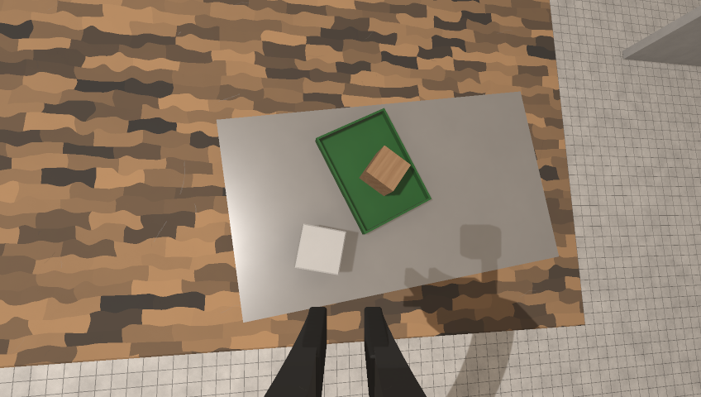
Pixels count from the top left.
Tell me how far into the scene the point at (330, 7) sits, measured from the camera.
414 mm.

Tell me how far into the scene the tray seen at (354, 158) sits, measured from the camera.
388 mm.

Tell me how far into the scene the cube seen at (320, 249) sits, measured from the camera.
329 mm.

Tell me how far into the scene the point at (578, 249) sits, measured from the camera.
1162 mm.

Tell me how far into the scene the point at (675, 251) sits, measured from the camera.
1234 mm.

Tell me how far into the scene the point at (456, 392) sits, measured from the camera.
1021 mm.

Depth of the point at (681, 122) from the viewer?
1321 mm.

Could you work out the distance between the point at (456, 392) and the tray seen at (354, 158)?
929 mm.

